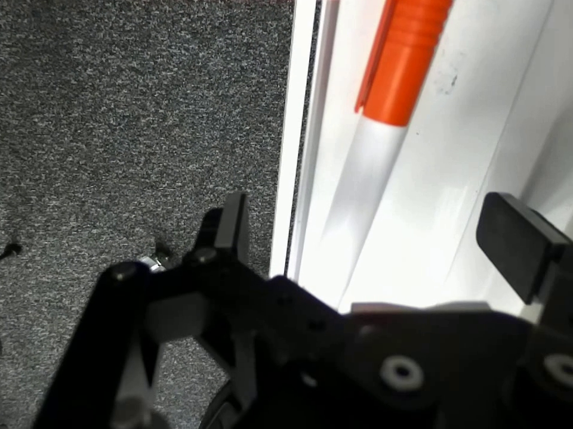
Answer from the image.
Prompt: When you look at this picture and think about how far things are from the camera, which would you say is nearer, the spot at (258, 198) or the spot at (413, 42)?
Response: spot at (413, 42)

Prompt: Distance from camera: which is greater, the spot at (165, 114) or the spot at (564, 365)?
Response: spot at (165, 114)

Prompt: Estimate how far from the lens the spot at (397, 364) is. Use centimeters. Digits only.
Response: 7.4

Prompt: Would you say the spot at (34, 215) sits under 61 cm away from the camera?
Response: no

